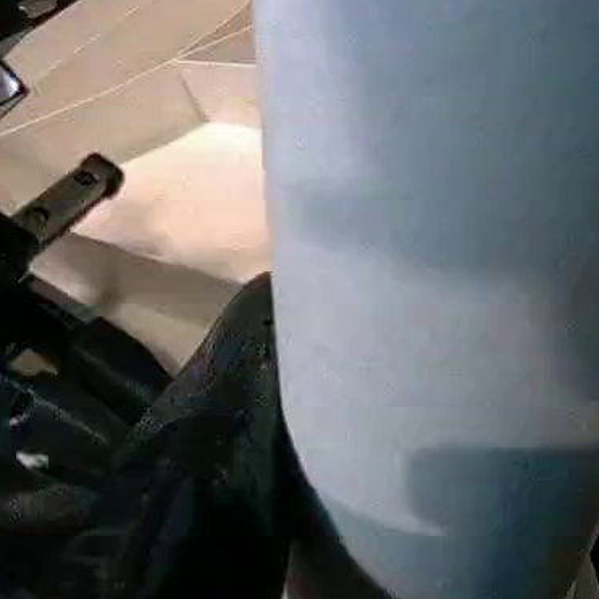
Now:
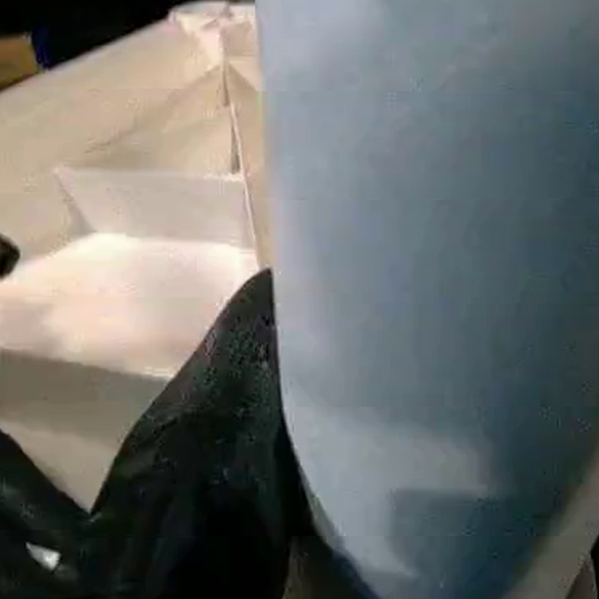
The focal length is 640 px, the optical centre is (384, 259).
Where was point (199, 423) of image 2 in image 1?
on the gripper
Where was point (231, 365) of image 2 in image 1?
on the gripper
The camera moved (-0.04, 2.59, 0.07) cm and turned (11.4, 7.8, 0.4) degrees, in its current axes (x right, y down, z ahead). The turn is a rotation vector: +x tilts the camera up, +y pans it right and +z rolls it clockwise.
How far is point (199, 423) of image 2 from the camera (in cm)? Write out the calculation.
Same point in image 1: it moves with the camera, so can't triangulate
Depth ≈ 6.4 cm
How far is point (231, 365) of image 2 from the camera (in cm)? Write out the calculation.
Same point in image 1: it moves with the camera, so can't triangulate
Depth ≈ 7.2 cm
